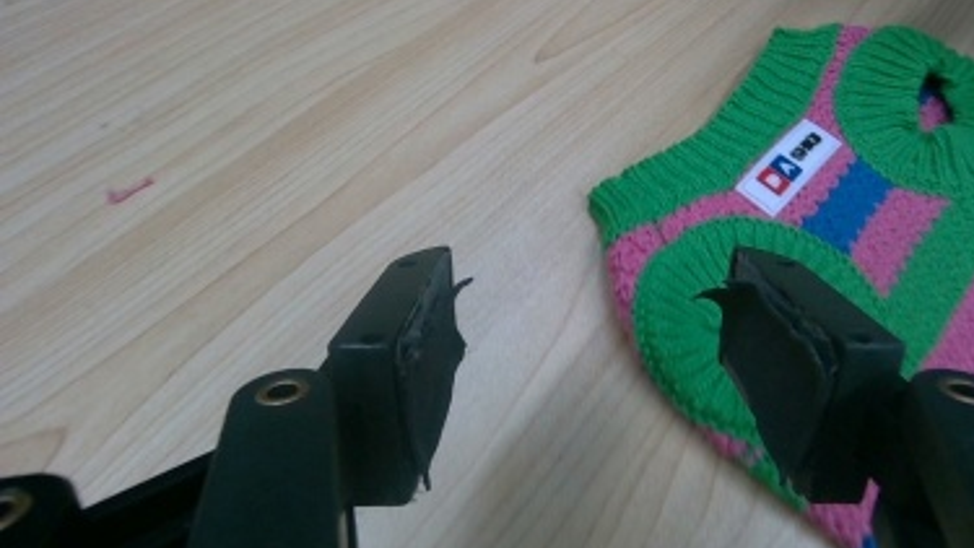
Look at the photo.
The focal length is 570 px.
Query: Rotate the picture 90 degrees anticlockwise: which edge, bottom or top, is the green ribbed neckline at x=697, y=167 now closer to?
Result: top
Query: If this photo were cropped to just its left half, would most of the fabric at x=941, y=216 survive the crop?
Result: no
